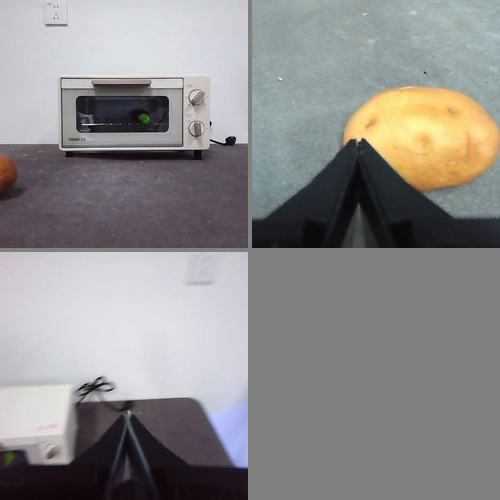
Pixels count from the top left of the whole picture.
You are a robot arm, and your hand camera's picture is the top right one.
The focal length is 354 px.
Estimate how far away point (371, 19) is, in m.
0.386
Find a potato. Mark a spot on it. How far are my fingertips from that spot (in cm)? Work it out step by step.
Where the fingertips would meet: at (359, 164), depth ≈ 12.3 cm
Potato: at (423, 136), depth ≈ 19.2 cm
Forward = object depth - fingertip depth = 19.2 - 12.3 = 6.9 cm
Right of the fingertips ≈ 3.5 cm
Down from the fingertips ≈ 0.1 cm
Straight-line distance = √(forward² + right² + down²) = √(6.9² + 3.5² + 0.1²) = 7.7 cm
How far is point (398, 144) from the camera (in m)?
0.192
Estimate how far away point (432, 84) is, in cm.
30.7
